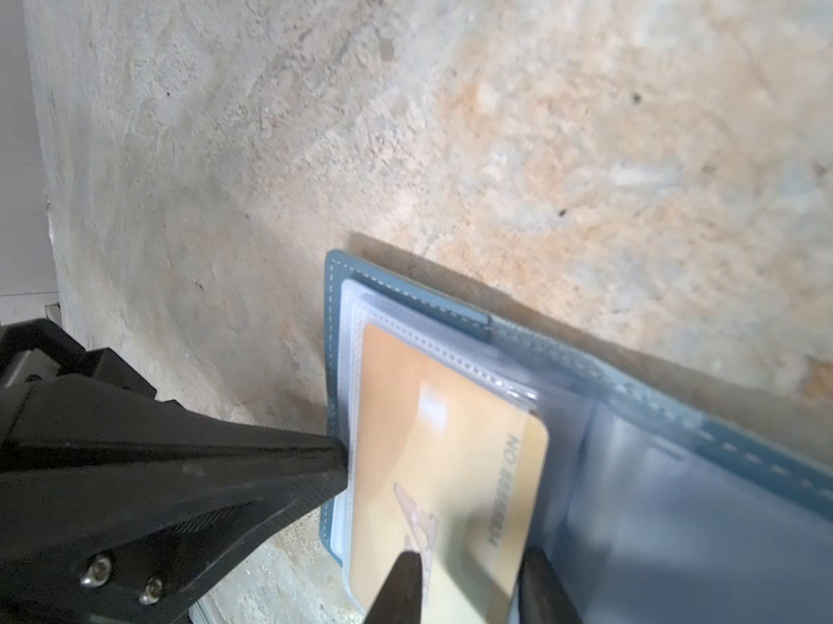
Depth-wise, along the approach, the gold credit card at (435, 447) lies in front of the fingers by 1.4 cm.
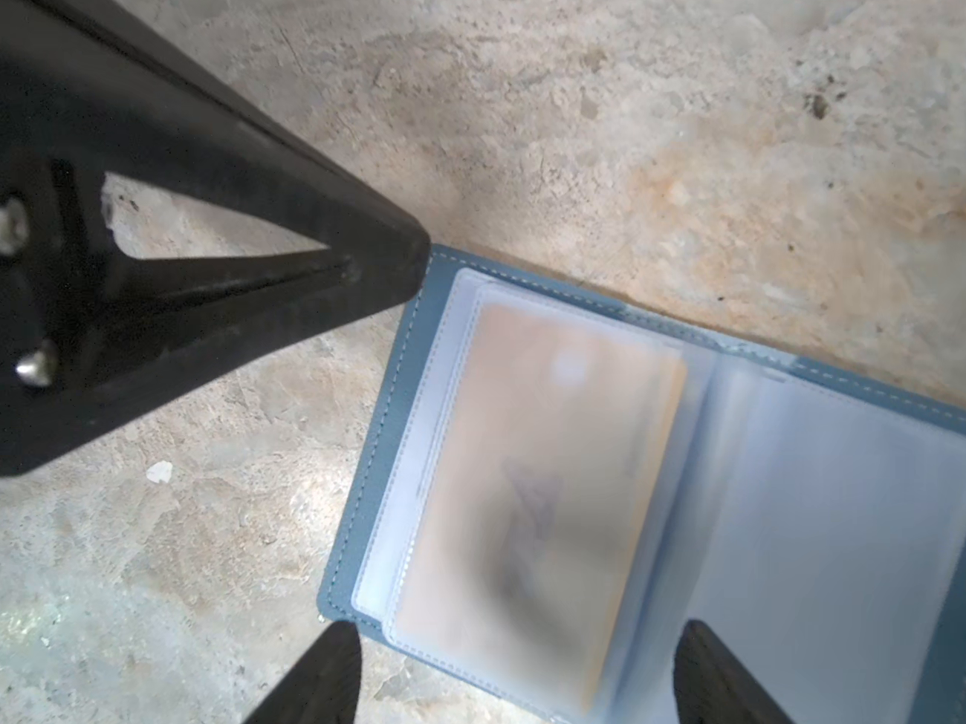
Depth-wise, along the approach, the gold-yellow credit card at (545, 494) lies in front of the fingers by 4.1 cm.
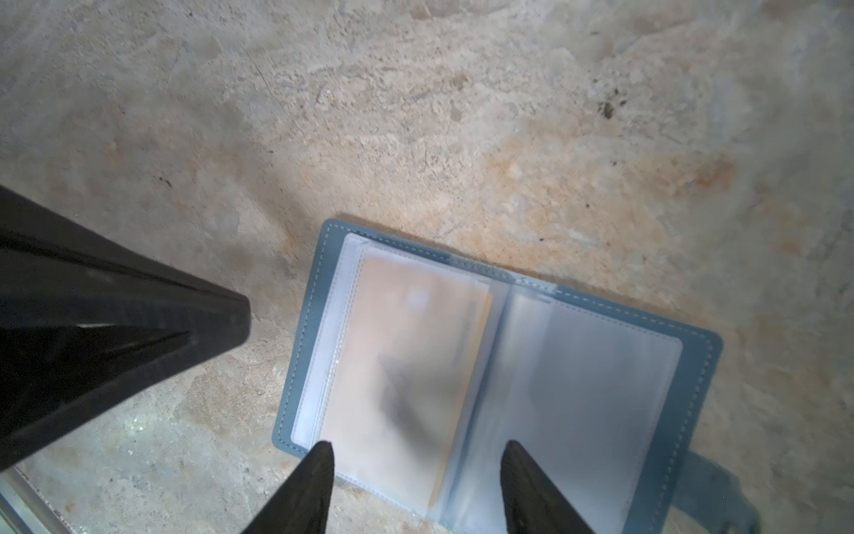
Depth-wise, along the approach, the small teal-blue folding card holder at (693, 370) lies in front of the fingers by 2.1 cm.
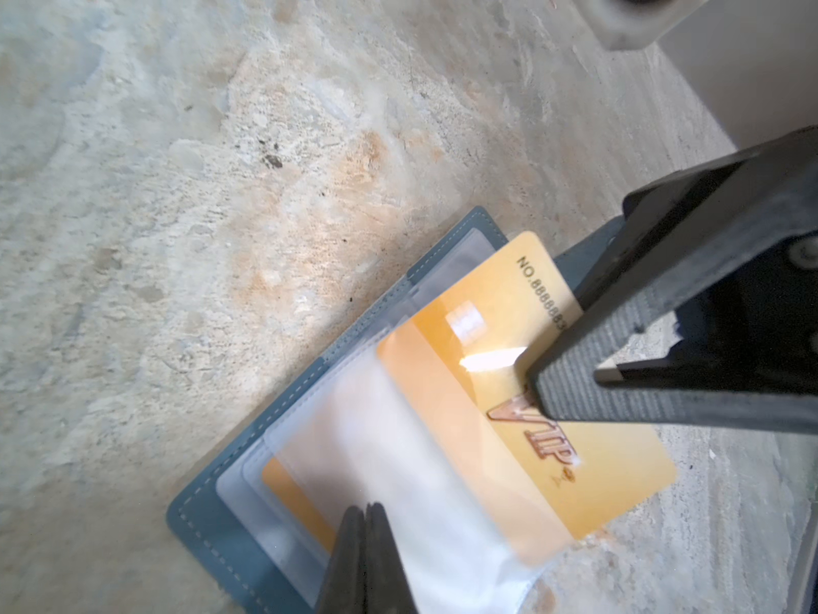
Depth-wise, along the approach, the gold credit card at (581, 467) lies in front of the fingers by 0.9 cm.
